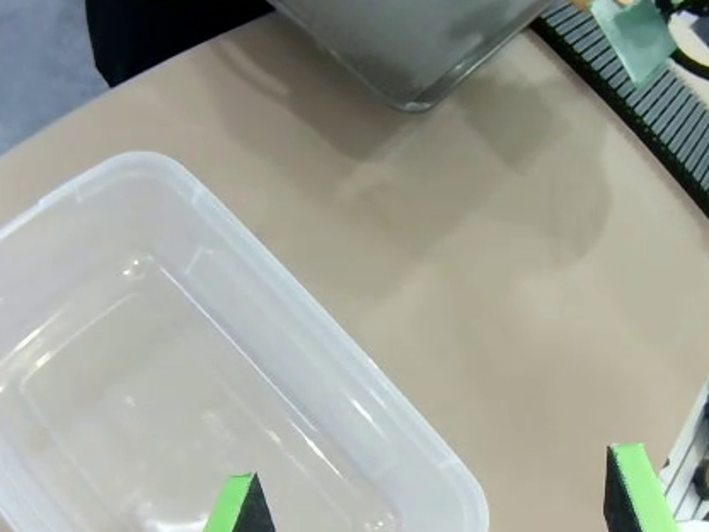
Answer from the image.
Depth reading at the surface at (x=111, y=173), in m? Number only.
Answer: 0.361
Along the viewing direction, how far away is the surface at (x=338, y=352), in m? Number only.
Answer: 0.363
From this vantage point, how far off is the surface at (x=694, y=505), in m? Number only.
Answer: 0.687
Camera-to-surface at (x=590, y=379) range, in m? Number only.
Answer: 0.542
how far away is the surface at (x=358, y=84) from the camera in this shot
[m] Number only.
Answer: 0.596
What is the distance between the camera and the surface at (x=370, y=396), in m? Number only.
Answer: 0.363
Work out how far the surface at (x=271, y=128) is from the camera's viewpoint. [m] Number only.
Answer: 0.540
